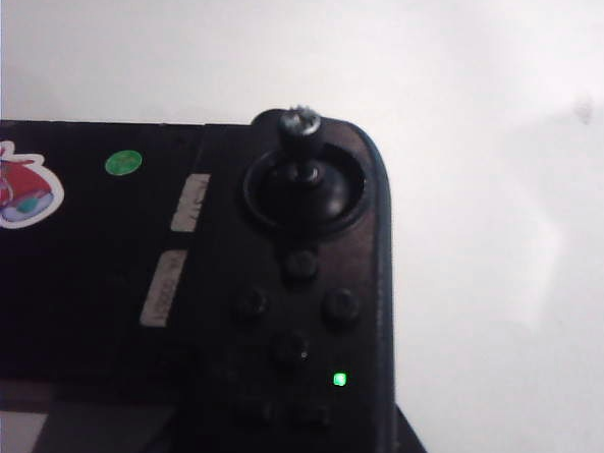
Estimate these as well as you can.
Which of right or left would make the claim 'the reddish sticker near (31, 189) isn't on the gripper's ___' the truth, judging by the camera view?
right
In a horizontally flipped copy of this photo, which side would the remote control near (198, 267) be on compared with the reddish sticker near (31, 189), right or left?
left
